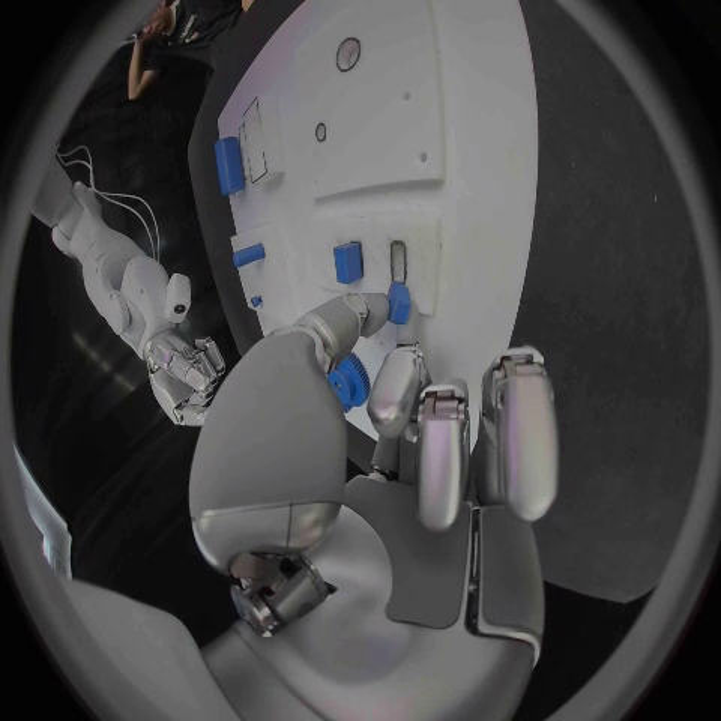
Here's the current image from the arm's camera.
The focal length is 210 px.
Compare the depth of pixel (349, 155) and pixel (422, 155). Which is farther?
It would be pixel (349, 155).
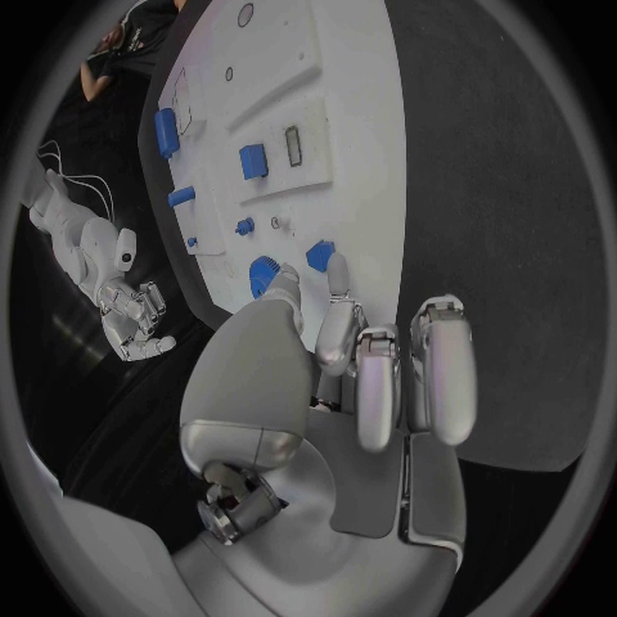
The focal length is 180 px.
Compare the depth of pixel (199, 145) and pixel (395, 261). Which is farther?
It would be pixel (199, 145).
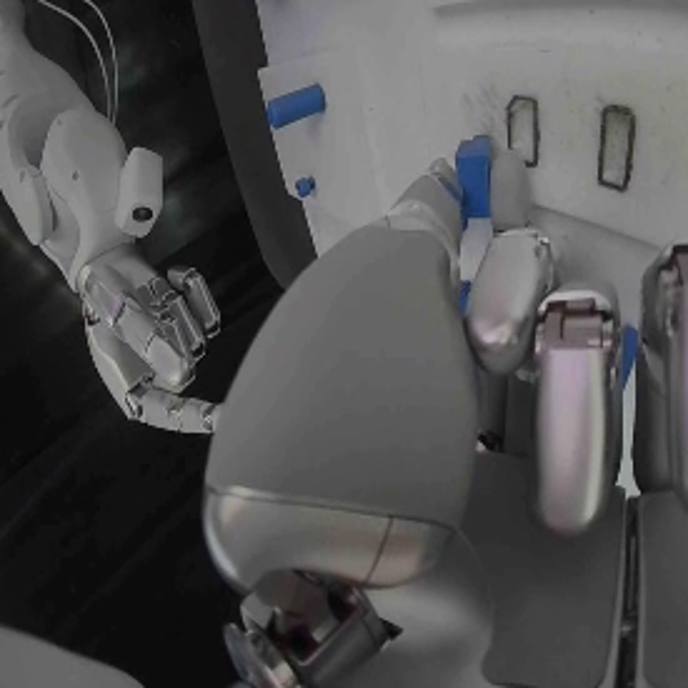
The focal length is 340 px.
Compare the depth of pixel (288, 238) and pixel (176, 203). Which is farther?
It would be pixel (176, 203).
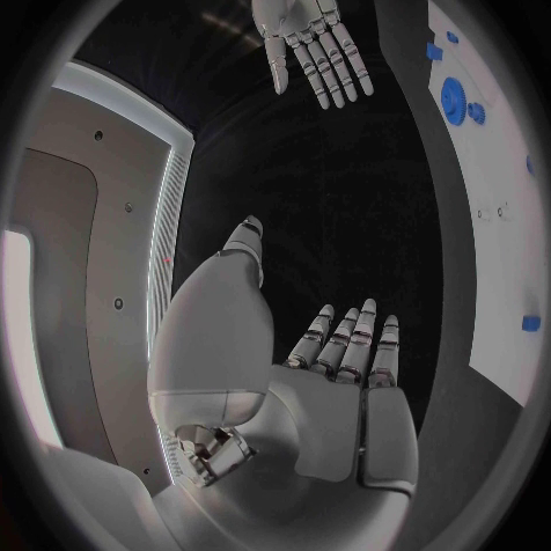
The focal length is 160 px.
Compare the depth of pixel (333, 162) and pixel (171, 252). Which is farther?
It would be pixel (171, 252).
